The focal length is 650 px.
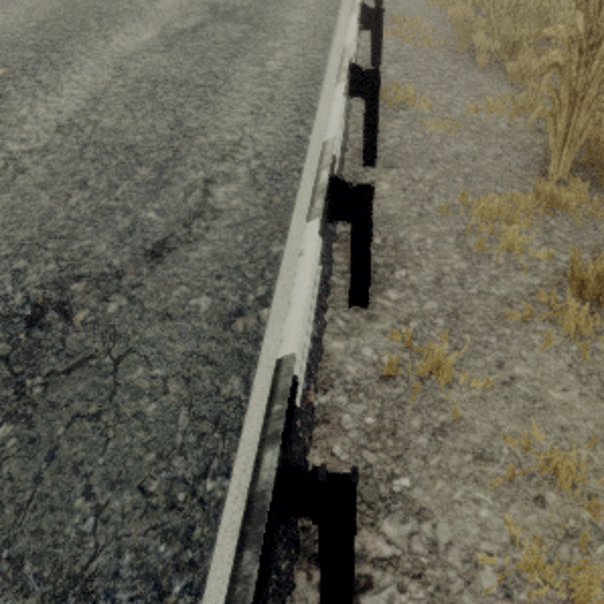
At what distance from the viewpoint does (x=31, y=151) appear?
18.5ft

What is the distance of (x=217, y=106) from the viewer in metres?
6.50

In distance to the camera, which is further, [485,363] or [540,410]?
[485,363]

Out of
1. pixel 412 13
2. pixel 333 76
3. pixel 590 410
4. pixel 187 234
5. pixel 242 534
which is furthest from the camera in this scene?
pixel 412 13

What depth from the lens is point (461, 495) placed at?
3176mm

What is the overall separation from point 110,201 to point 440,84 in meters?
4.40

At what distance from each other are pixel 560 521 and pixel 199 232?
2.99 m

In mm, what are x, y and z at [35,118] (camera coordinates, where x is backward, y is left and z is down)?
(-6183, 2480, -1745)

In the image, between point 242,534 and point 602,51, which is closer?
point 242,534

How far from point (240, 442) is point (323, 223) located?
1.22 m

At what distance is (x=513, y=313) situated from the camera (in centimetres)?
414

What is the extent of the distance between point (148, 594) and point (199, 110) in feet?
15.9

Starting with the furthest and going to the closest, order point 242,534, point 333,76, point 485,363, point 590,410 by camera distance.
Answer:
point 333,76
point 485,363
point 590,410
point 242,534

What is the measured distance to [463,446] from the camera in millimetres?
3401

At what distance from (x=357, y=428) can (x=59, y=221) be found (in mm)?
2720

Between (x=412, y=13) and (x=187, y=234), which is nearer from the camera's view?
(x=187, y=234)

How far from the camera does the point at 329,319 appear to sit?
4.15m

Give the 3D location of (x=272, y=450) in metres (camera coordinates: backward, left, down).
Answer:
(-2.18, 0.09, 0.49)

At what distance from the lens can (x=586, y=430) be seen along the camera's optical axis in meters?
3.45

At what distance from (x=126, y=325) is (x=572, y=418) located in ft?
8.53

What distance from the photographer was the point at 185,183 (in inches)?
207

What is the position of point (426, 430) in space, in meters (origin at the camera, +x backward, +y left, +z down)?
(-3.49, -0.68, 0.68)

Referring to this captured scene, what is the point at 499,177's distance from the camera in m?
5.69
